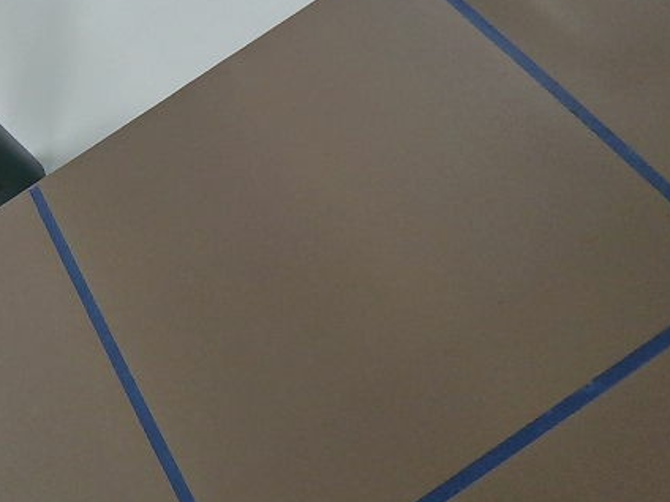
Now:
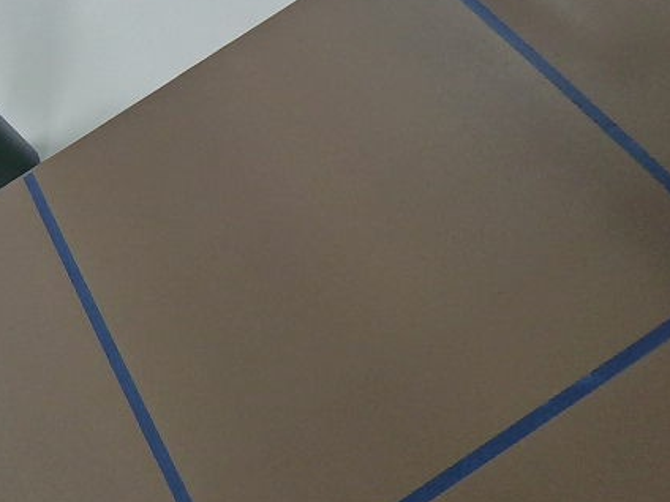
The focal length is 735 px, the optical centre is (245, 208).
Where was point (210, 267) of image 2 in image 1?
[215, 278]
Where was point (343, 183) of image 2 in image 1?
[345, 194]
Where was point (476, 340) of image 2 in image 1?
[478, 348]
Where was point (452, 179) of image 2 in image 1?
[453, 189]
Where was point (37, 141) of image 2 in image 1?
[41, 154]
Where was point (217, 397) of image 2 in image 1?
[223, 407]
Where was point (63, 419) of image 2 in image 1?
[72, 430]
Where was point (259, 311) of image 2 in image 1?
[264, 322]
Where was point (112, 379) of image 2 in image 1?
[119, 391]
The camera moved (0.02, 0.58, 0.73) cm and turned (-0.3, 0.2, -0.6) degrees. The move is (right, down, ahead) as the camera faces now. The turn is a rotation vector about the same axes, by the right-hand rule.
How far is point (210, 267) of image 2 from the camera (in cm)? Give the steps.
Match in image 1: (215, 278)
Lens distortion: small
Corrected for the turn = (215, 278) rotated by (0.3, -0.2, 0.6) degrees = (212, 274)
Shift in y = 274 - 267 = 7 px, too small to triangulate
Depth by eye ≈ 57.6 cm
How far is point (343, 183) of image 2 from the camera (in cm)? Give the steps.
Match in image 1: (345, 194)
Lens distortion: small
Corrected for the turn = (345, 194) rotated by (0.3, -0.2, 0.6) degrees = (343, 191)
Shift in y = 191 - 183 = 8 px, too small to triangulate
Depth by eye ≈ 57.8 cm
